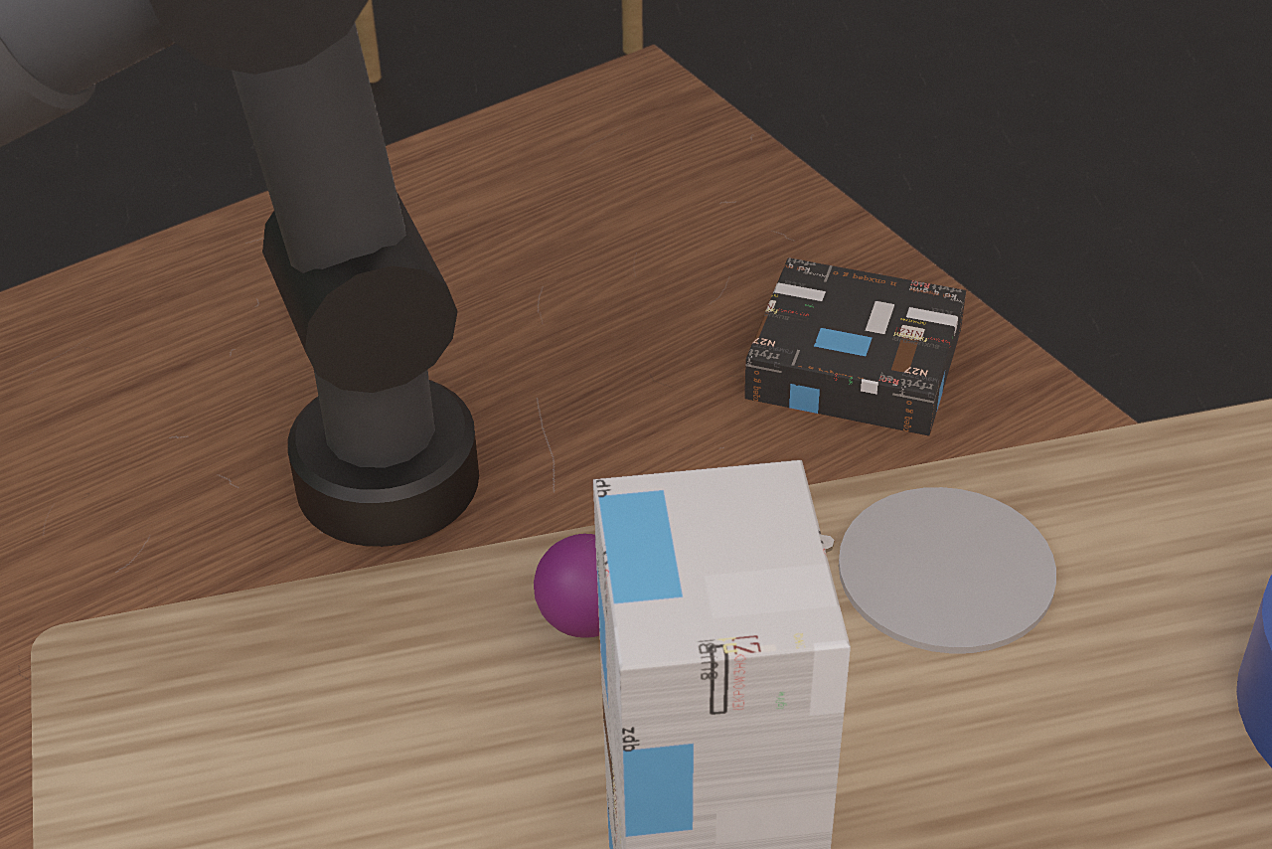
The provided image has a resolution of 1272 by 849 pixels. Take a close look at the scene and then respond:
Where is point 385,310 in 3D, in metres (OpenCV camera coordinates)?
(-0.099, -0.045, 0.741)

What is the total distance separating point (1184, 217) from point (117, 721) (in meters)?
1.948

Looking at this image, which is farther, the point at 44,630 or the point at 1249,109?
the point at 1249,109

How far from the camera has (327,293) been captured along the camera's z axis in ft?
2.378

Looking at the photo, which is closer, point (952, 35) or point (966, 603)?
point (966, 603)

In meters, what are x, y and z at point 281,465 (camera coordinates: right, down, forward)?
(-0.162, 0.019, 0.862)

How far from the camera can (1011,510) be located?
82.8 cm

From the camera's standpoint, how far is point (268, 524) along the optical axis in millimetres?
835

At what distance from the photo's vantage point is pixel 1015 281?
2342 mm

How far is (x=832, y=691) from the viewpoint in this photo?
0.541 m

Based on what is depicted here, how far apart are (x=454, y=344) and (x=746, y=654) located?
0.426 meters

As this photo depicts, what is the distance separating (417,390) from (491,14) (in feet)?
6.928

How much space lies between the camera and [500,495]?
84.6 centimetres

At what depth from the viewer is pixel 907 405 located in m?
0.860

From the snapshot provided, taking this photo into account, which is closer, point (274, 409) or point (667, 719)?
point (667, 719)

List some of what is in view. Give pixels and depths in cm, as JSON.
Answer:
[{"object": "box", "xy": [718, 660], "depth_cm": 52.5}]

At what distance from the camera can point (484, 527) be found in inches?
32.74

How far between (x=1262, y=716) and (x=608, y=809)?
257 millimetres
